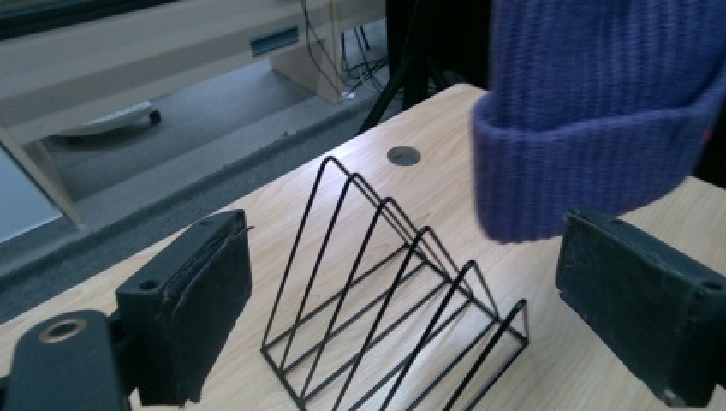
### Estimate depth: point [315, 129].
Depth: 63.9 inches.

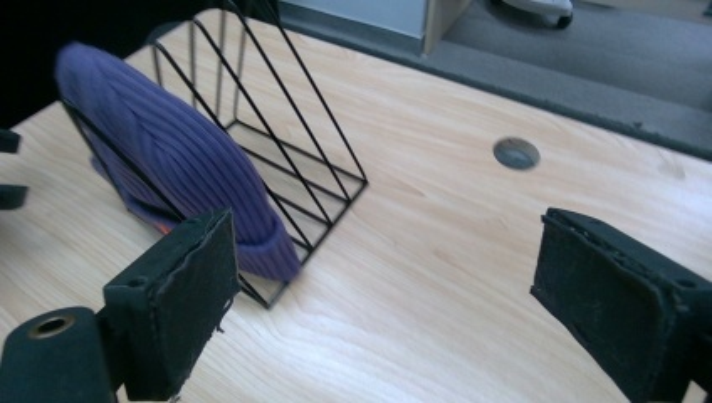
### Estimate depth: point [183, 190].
Depth: 9.3 inches.

